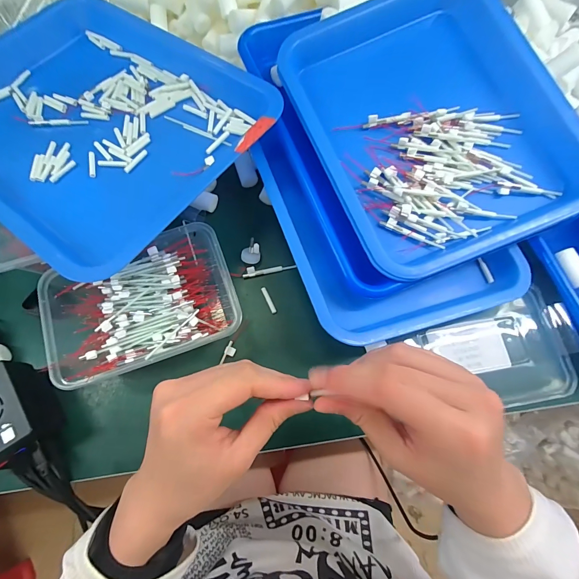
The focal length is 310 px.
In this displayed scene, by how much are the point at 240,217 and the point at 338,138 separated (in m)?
0.133

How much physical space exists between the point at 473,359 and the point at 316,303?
0.561 feet

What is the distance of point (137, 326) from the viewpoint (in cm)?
28.5

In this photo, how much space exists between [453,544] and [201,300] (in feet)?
0.896

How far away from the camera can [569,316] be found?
1.088 ft

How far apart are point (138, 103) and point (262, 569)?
0.530m

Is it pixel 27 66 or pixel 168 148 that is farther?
pixel 27 66

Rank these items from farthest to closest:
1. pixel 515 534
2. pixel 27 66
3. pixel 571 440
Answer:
pixel 571 440, pixel 27 66, pixel 515 534

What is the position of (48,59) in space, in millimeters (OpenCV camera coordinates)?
(-294, -276, 381)

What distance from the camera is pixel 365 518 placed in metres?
0.423

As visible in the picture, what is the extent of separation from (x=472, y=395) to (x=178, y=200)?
10.84 inches

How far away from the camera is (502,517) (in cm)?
17.5

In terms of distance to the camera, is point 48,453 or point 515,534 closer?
point 515,534

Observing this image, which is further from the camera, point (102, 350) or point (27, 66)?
point (27, 66)

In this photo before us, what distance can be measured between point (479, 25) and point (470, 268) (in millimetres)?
248

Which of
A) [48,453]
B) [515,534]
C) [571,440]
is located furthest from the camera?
[571,440]

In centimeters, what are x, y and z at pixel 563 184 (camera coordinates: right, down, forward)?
(25.6, -9.6, 33.1)

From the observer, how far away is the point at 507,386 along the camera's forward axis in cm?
32.1

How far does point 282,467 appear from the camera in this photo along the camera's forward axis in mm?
527

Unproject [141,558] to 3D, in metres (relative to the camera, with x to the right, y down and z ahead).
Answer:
(-0.088, 0.160, 0.167)

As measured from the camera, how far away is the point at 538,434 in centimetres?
55.8

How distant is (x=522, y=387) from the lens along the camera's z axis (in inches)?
12.58

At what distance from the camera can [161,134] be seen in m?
0.332
